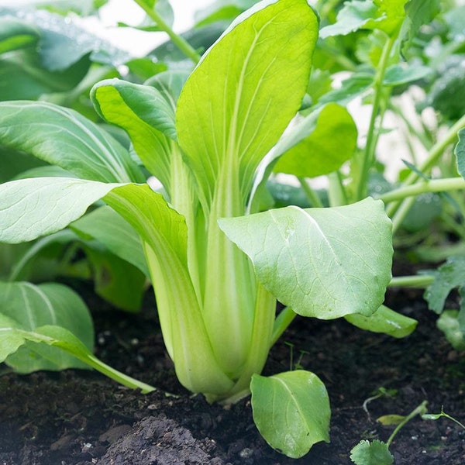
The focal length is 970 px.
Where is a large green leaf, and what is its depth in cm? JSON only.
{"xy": [320, 256], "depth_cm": 49.2}
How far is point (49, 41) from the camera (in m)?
0.779
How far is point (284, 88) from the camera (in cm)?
56.1
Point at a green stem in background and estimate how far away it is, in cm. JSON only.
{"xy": [373, 119], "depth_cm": 67.4}
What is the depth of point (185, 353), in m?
0.576
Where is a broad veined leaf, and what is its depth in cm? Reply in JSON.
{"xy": [172, 285], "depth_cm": 56.8}
